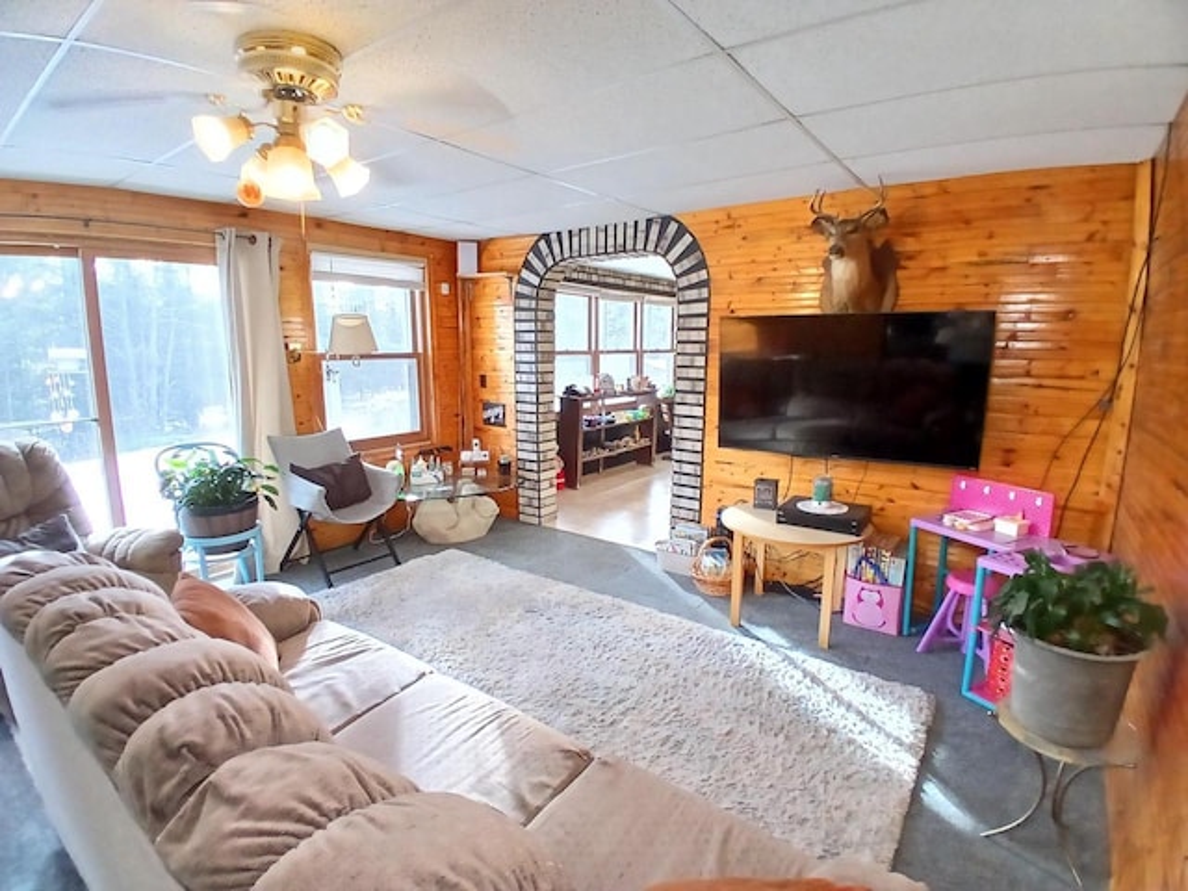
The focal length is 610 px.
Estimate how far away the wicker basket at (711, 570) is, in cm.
351.2
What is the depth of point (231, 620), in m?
1.64
